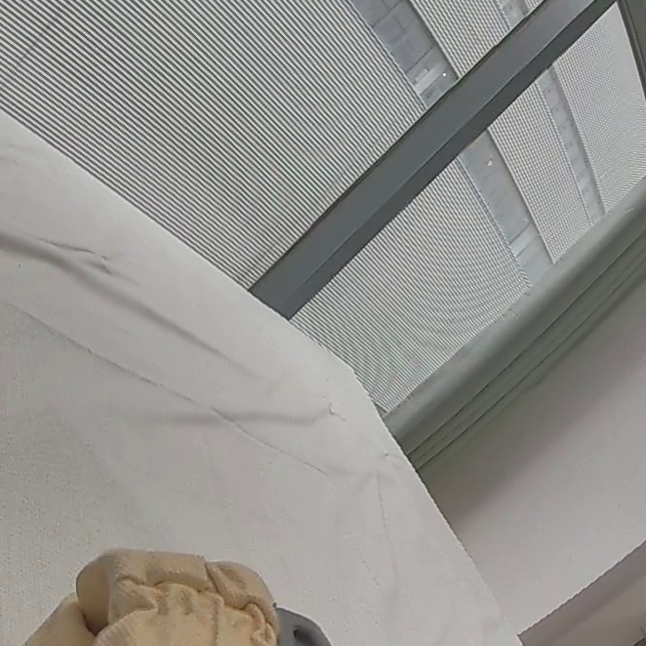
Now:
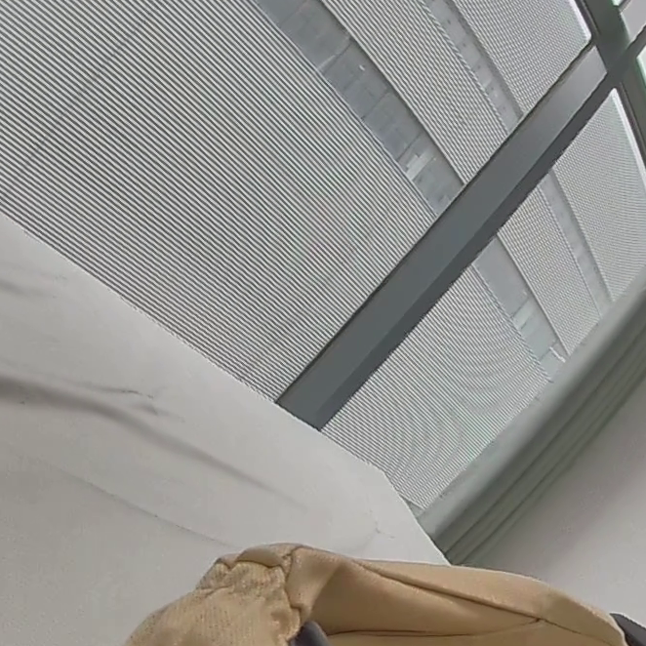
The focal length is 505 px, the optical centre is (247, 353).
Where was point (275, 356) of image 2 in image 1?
[249, 245]
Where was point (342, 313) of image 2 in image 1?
[318, 205]
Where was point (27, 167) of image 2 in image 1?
[4, 47]
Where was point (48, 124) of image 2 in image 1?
[25, 4]
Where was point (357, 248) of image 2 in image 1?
[337, 139]
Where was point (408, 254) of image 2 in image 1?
[389, 149]
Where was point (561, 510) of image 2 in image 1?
[530, 422]
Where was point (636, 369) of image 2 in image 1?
[617, 290]
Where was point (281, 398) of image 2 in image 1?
[253, 287]
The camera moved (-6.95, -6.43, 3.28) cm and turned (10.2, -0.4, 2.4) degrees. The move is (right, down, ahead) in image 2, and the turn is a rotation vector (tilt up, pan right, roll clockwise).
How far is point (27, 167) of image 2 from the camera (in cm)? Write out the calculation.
Match in image 1: (4, 47)
Lens distortion: too large to triangulate
Estimated depth ≈ 101.0 cm
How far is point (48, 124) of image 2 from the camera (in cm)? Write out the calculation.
Match in image 1: (25, 4)
Lens distortion: too large to triangulate
Estimated depth ≈ 99.0 cm
